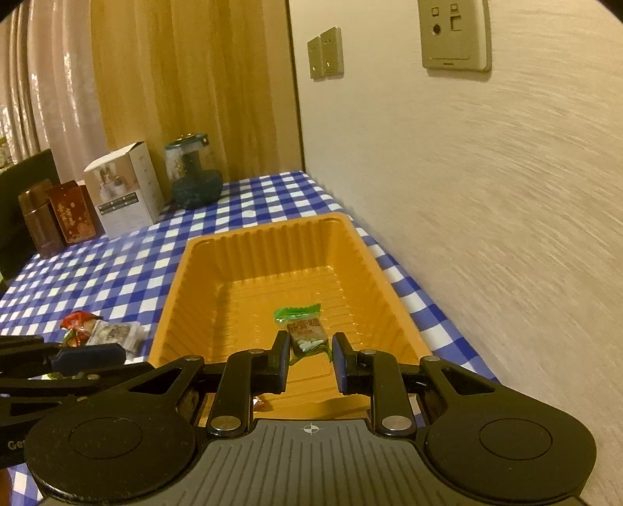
(1) I'd like to know which is nearer the camera: the green-wrapped candy at x=304, y=329 or the spot at x=244, y=252.
Solution: The green-wrapped candy at x=304, y=329.
(2) The spot at x=376, y=326 closer than 0.56m to the lens? Write 1 for yes and 0 for no.
Solution: 1
(3) Tell me the distance from the viewpoint to the spot at x=390, y=23. (Unit: m)
Solution: 0.231m.
(4) The green-wrapped candy at x=304, y=329 and the spot at x=362, y=20: distance (m)?
Solution: 0.386m.
